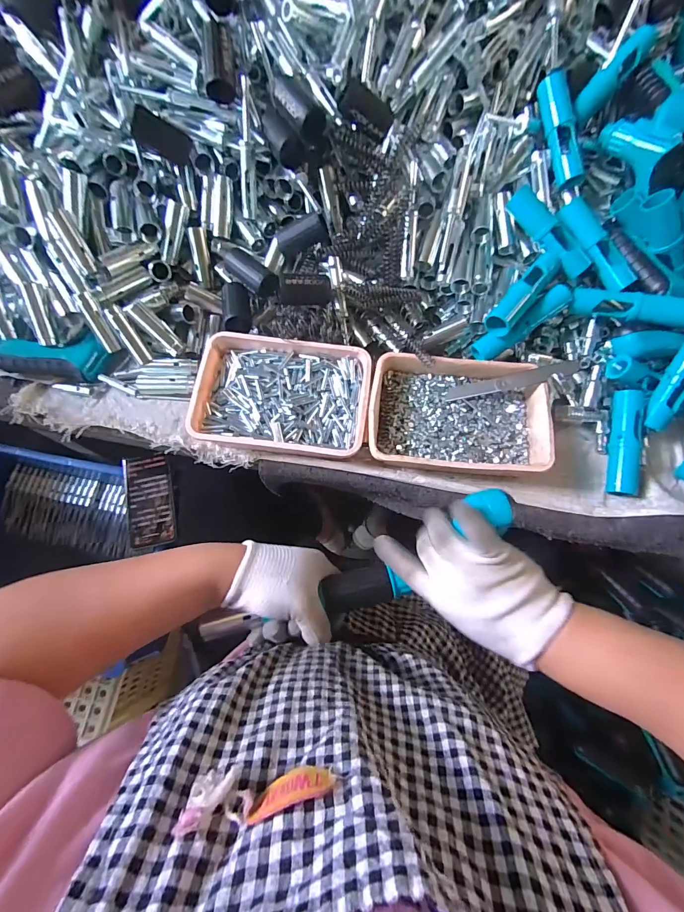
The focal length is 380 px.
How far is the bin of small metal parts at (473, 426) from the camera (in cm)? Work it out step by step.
Edges: (367, 411), (554, 427)
True span ≈ 22.0 cm
Apparent span = √((554 − 367)² + (427 − 411)²) = 188 px
Distance = focal length × true span ÷ apparent span = 380 × 22.0 ÷ 188 = 44.5 cm
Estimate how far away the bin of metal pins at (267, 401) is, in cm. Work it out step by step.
Edges: (193, 387), (368, 408)
True span ≈ 21.1 cm
Apparent span = √((368 − 193)² + (408 − 387)²) = 176 px
Distance = focal length × true span ÷ apparent span = 380 × 21.1 ÷ 176 = 45.6 cm
